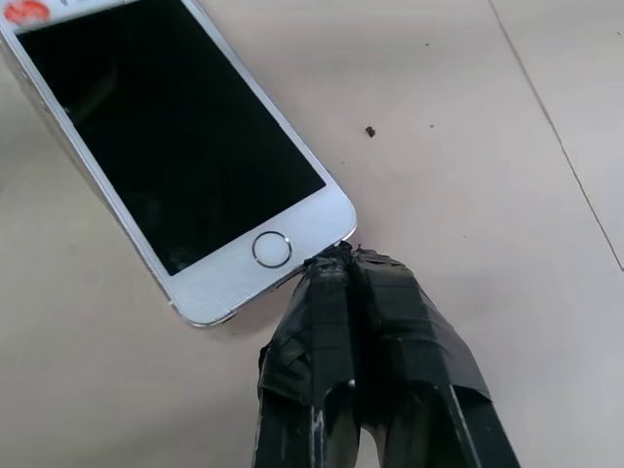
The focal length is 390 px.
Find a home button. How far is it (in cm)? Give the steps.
Pixel: (271, 249)
Edges: (252, 249), (291, 249)
Size in the image = 291 - 252 = 39 px
Physical size ≈ 1.1 cm
Distance from the camera = focal length · physical size / size in the image = 390 · 1.1 / 39 = 11.0 cm
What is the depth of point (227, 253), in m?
0.10
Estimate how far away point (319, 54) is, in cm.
13.8
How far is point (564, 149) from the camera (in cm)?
15.8
